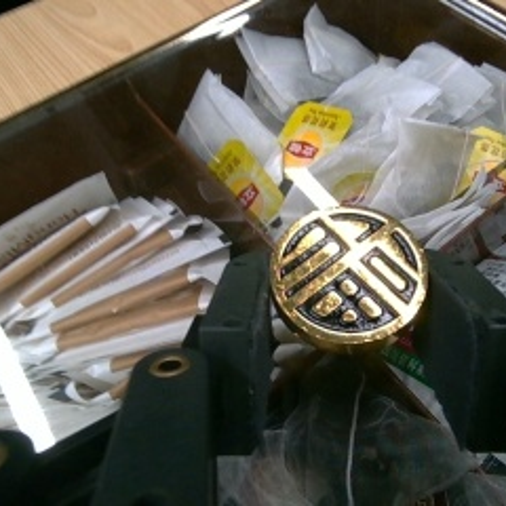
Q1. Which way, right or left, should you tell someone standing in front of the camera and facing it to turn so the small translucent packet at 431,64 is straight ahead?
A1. left

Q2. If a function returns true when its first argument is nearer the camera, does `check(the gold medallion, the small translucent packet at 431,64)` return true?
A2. yes

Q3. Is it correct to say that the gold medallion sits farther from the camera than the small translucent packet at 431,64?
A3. no

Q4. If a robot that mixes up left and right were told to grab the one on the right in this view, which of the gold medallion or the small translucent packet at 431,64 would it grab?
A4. the gold medallion

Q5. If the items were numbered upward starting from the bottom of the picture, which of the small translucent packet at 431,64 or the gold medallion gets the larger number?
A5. the small translucent packet

